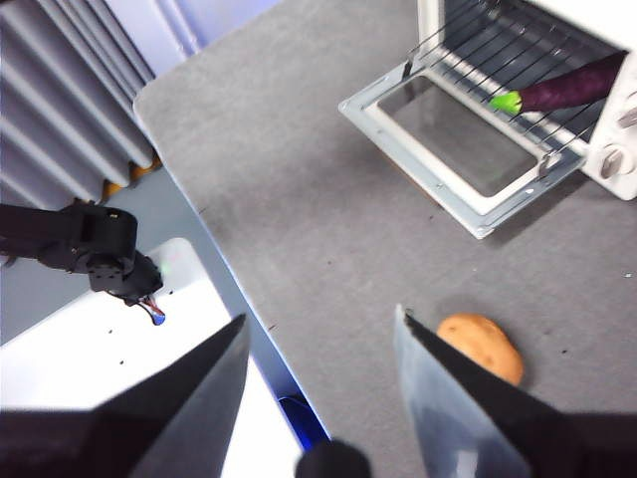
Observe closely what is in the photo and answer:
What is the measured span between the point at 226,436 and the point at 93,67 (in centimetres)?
152.3

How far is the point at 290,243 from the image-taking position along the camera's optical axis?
23.81 inches

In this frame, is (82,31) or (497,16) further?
(82,31)

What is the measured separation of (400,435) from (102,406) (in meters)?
0.45

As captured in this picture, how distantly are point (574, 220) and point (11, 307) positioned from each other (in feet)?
5.66

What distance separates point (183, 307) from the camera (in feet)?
1.95

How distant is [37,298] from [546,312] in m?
1.61

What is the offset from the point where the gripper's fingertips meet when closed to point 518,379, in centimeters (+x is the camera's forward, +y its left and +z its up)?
(30.7, -18.7, -11.3)

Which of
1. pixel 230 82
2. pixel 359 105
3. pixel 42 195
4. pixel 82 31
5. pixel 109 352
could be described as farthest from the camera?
pixel 42 195

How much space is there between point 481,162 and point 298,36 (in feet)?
1.36

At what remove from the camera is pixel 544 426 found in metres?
0.06

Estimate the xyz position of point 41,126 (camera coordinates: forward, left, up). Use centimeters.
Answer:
(143.8, 91.0, 35.3)

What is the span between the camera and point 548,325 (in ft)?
1.60

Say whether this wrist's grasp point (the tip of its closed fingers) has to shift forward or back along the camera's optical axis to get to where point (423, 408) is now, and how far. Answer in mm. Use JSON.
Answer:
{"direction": "back", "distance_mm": 27}

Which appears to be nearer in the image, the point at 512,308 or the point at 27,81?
the point at 512,308

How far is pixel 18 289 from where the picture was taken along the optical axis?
1572 mm

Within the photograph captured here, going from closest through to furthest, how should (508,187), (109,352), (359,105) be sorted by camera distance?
(508,187)
(109,352)
(359,105)

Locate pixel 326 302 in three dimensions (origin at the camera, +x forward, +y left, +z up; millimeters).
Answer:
(555, -1, -80)

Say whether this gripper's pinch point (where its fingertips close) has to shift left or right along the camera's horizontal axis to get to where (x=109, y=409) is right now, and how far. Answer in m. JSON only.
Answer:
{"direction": "left", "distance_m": 0.036}

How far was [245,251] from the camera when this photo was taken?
0.61 meters

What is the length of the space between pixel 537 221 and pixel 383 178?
0.20 metres

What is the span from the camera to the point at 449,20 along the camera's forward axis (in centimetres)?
63.8

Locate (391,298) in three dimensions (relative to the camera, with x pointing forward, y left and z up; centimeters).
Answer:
(54.0, -7.8, -7.3)

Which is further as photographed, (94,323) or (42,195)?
(42,195)

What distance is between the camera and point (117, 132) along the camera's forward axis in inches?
61.80

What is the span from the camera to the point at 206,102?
2.525ft

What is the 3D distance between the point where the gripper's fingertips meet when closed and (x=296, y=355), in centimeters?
41.5
